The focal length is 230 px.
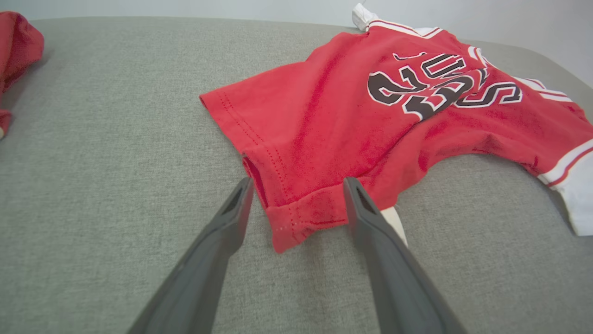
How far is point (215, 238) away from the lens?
0.072m

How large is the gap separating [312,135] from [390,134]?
2.30 inches

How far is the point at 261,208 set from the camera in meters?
0.138

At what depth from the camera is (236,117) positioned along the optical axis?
0.539 feet

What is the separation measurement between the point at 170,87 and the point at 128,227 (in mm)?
118

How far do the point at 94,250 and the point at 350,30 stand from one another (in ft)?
1.219

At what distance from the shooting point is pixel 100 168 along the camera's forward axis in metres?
0.139

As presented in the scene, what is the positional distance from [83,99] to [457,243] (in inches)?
11.56

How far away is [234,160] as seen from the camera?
0.153 meters

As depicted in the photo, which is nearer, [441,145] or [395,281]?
[395,281]

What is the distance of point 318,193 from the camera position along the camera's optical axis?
13.1 centimetres

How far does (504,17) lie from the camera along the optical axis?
1.766ft

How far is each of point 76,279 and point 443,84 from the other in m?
0.287

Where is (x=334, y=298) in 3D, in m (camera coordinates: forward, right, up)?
(0.120, 0.021, -0.074)

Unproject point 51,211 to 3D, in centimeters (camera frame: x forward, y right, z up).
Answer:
(12.2, -13.8, -2.9)

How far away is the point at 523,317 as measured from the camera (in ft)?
0.434

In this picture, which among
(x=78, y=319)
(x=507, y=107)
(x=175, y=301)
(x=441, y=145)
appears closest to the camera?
(x=175, y=301)

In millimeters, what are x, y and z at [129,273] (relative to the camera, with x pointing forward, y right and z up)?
(112, -84, -58)

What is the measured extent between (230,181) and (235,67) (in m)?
0.125

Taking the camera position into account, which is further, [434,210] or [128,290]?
[434,210]

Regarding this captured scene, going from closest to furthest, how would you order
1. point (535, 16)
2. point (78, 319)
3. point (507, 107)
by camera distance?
point (78, 319)
point (507, 107)
point (535, 16)

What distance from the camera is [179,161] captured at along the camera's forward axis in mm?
148

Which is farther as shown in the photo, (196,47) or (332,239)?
(196,47)
